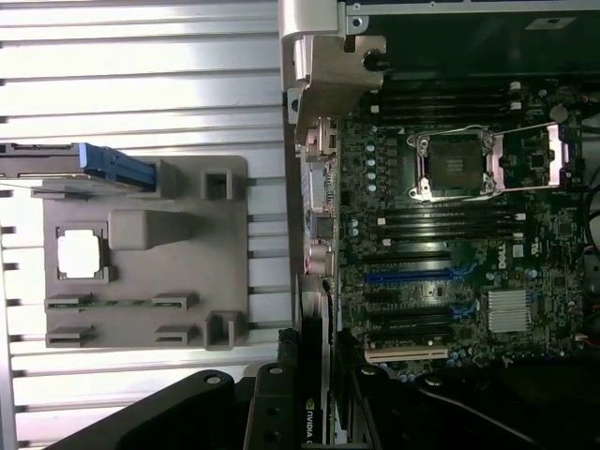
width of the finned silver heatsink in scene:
4.4 cm.
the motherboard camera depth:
39.2 cm.
